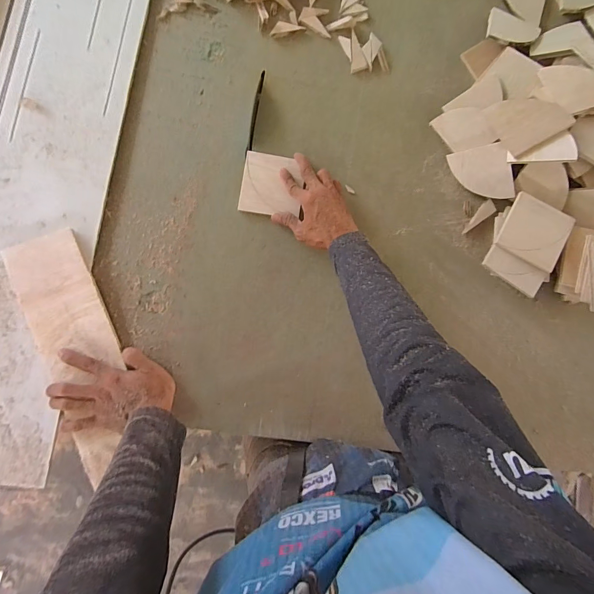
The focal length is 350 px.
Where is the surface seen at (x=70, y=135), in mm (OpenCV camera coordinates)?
(-347, -256, 546)

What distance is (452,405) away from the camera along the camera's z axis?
31.0 cm

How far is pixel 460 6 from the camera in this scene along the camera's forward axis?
0.546m

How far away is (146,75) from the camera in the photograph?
55.5cm

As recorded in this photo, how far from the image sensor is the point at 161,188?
1.865 ft

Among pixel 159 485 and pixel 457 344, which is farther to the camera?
pixel 457 344

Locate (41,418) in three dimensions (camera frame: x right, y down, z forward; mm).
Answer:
(-372, 172, 581)

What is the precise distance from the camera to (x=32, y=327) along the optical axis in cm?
56.1

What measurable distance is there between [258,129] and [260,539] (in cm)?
55.8

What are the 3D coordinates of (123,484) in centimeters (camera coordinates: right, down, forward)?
(-17.7, 19.1, 41.1)

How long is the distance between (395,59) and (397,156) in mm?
174

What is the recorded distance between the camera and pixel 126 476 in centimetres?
42.1

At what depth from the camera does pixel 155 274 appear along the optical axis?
0.577 metres

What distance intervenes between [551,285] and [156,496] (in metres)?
0.645

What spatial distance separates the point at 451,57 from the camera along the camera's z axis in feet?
1.811

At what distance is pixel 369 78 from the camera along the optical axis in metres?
0.555

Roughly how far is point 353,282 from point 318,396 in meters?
0.224

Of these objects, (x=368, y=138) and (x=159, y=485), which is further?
(x=368, y=138)

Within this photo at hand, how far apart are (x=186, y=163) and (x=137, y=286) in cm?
21.3

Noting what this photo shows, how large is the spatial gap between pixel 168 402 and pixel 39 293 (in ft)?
0.816

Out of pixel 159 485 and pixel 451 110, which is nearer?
pixel 159 485
